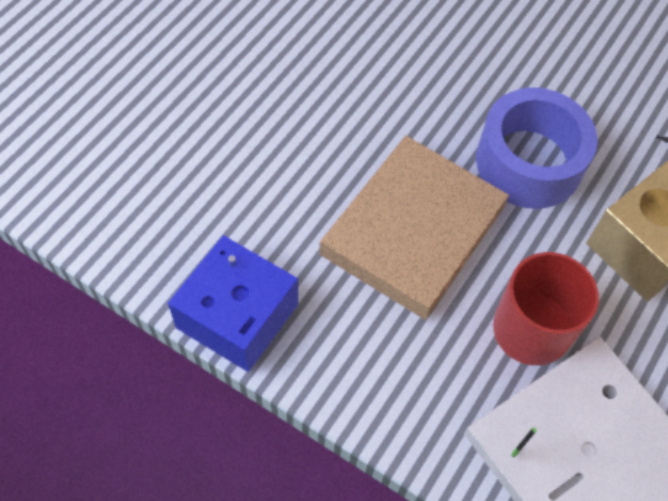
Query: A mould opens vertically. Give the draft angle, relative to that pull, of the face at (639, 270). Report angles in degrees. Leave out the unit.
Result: 0
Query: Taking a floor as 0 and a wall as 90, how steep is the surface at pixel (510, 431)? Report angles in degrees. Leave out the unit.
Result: 0
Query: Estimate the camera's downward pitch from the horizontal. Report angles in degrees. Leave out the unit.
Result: 61
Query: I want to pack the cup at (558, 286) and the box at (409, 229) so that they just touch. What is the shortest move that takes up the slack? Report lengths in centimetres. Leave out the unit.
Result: 5
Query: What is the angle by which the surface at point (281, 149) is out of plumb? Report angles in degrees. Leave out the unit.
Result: 90
